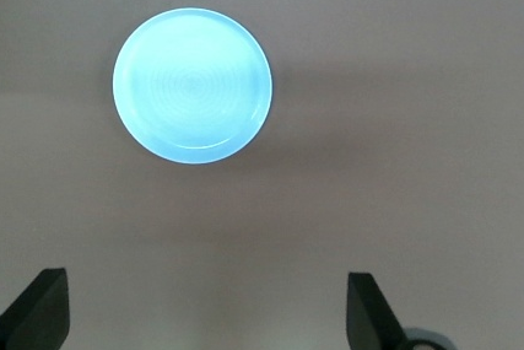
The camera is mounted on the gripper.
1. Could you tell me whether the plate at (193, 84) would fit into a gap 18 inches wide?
yep
